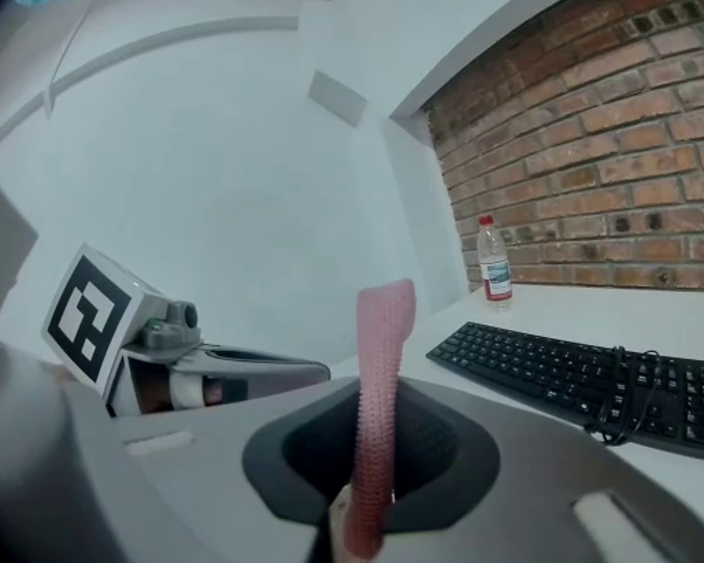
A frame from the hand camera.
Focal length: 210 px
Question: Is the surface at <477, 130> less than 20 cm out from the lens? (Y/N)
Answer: N

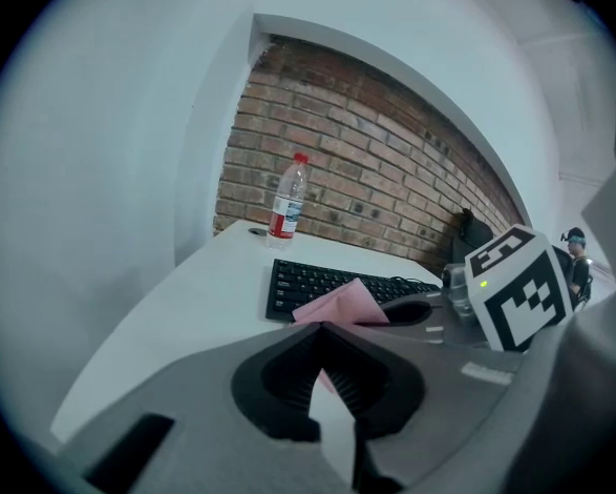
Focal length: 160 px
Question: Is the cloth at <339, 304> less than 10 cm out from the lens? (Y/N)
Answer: N

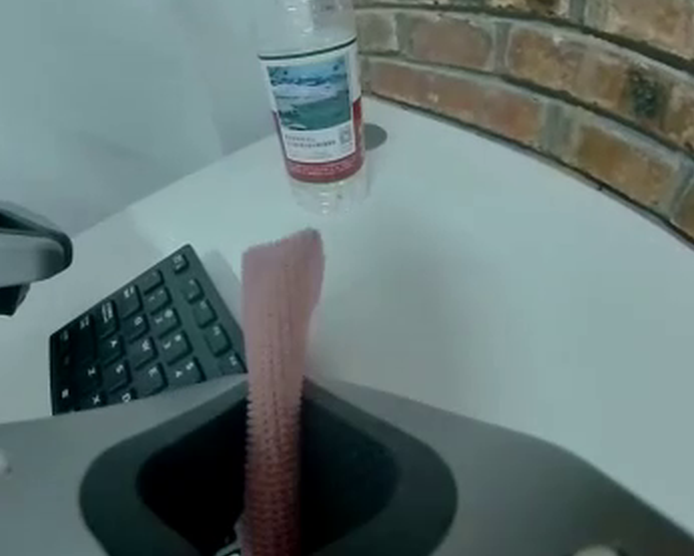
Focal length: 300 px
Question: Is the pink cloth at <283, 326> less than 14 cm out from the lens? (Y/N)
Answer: Y

